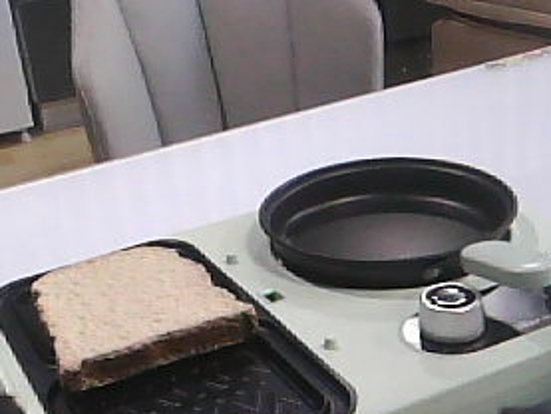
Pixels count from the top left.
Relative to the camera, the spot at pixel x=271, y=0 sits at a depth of 1510 mm.
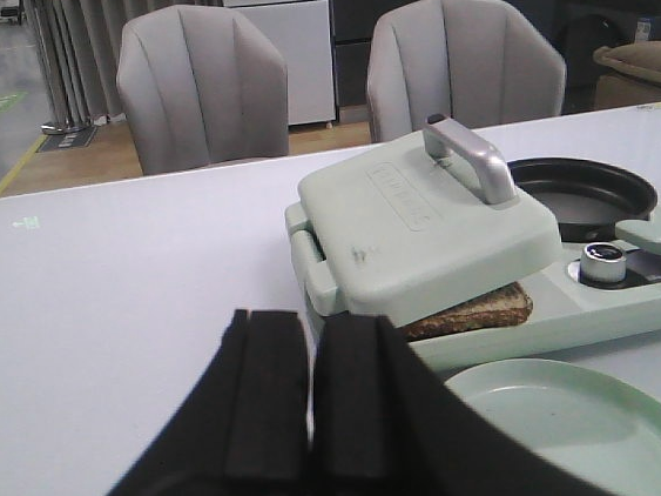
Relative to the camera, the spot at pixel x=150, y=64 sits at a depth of 1610 mm.
